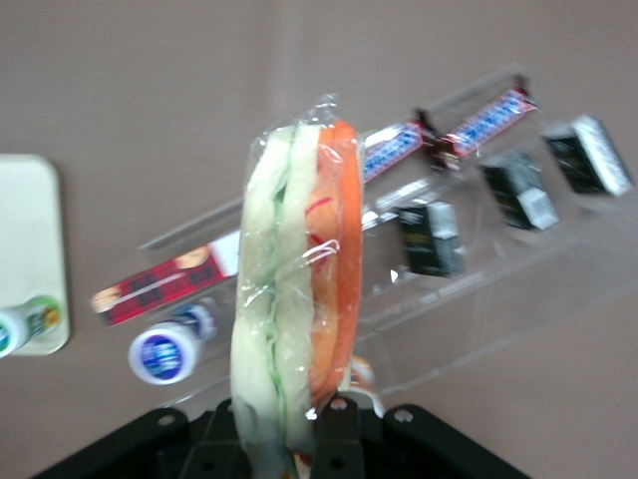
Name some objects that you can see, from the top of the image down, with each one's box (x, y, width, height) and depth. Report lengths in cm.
- clear plastic tray: [141, 67, 497, 347]; 52.0 cm
- chocolate bar: [418, 75, 119, 95]; 44.1 cm
- small black box: [543, 115, 89, 81]; 35.5 cm
- chocolate bar: [364, 122, 59, 62]; 44.3 cm
- small black box: [481, 151, 77, 79]; 35.5 cm
- white tray: [0, 155, 70, 200]; 51.3 cm
- small black box: [399, 201, 65, 75]; 36.4 cm
- white bottle: [0, 295, 61, 63]; 44.8 cm
- white bottle: [129, 301, 88, 83]; 35.0 cm

